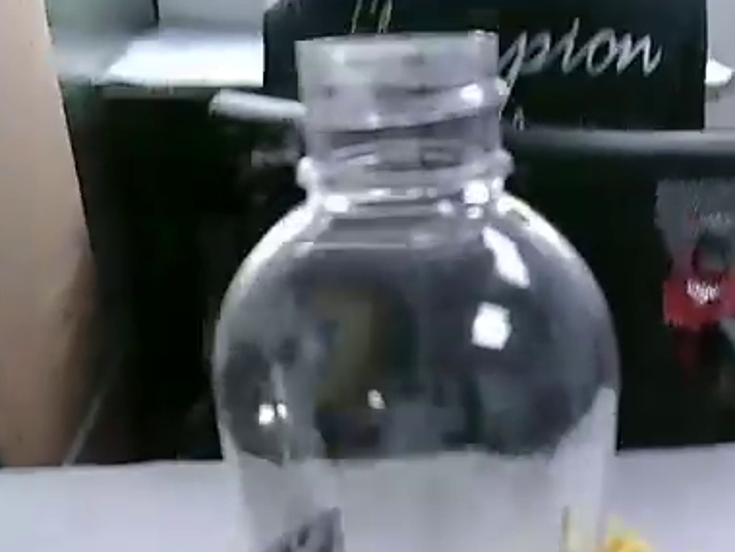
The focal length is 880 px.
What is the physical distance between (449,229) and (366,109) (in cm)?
1.3

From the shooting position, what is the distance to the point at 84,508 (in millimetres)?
408

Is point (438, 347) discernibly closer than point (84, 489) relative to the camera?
Yes

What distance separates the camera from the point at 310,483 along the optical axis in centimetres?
8.0

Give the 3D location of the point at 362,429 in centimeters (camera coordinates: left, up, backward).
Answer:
(0.0, -1.4, -7.7)

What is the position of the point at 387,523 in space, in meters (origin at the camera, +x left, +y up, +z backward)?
(-0.002, -0.023, -0.079)

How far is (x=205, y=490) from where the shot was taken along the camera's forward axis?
0.419m

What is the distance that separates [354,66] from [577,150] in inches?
18.19

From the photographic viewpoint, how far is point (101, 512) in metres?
0.407

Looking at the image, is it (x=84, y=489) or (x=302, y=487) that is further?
(x=84, y=489)

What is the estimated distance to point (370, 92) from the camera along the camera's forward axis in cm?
7.7

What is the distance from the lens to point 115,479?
423 mm

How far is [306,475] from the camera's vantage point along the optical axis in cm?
8.0

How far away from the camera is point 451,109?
0.077 meters

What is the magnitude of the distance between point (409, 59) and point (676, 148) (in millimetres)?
474

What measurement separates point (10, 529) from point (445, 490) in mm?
372

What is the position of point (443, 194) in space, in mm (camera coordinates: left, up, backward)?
(-7, 7, -79)

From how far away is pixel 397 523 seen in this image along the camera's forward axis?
0.257 ft

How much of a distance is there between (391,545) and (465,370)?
0.058 ft

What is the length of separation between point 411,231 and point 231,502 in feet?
1.180
